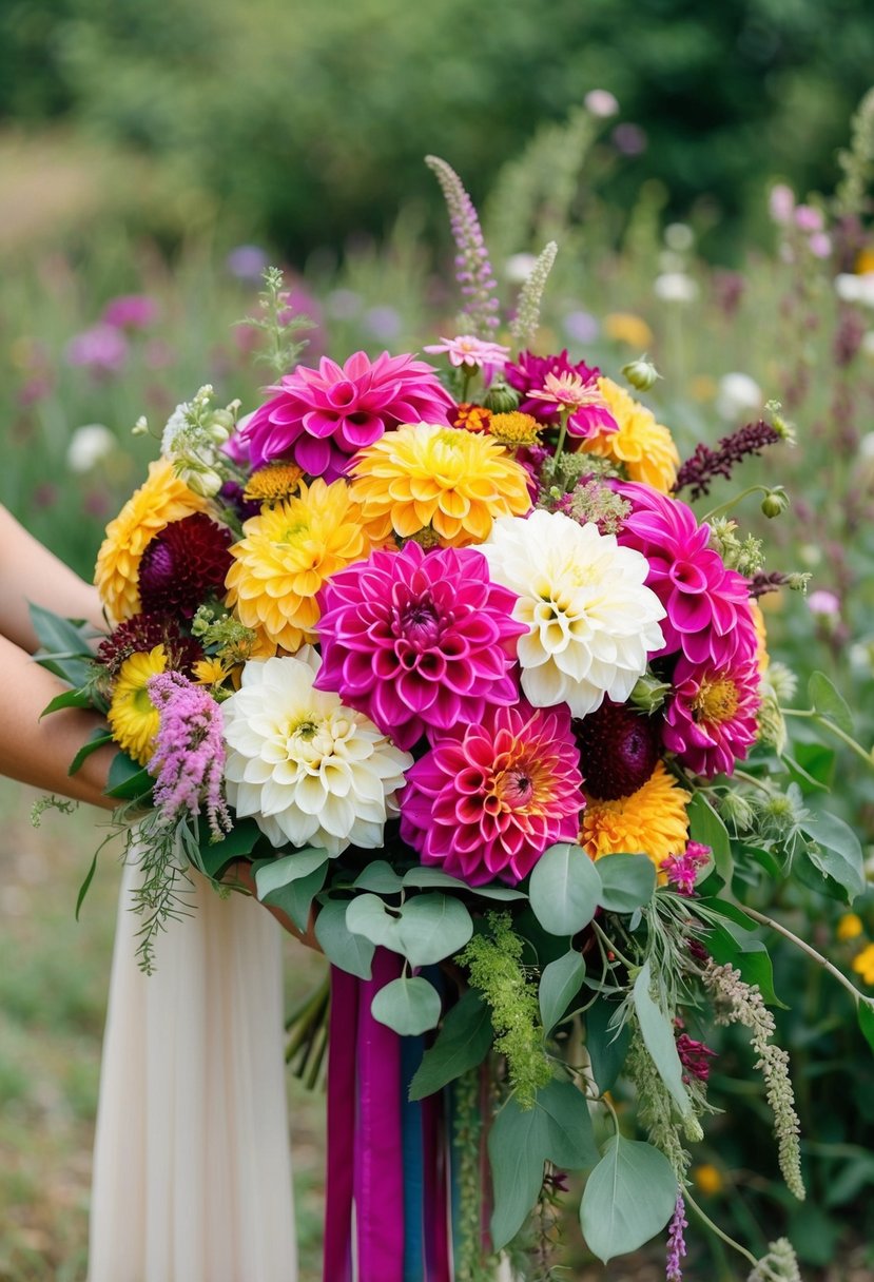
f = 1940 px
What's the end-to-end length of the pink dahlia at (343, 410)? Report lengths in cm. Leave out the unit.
11.5

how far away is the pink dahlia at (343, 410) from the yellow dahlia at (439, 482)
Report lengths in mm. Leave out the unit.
84

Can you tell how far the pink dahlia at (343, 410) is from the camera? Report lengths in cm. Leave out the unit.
108.7

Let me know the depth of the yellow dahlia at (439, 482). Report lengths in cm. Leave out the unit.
104.0

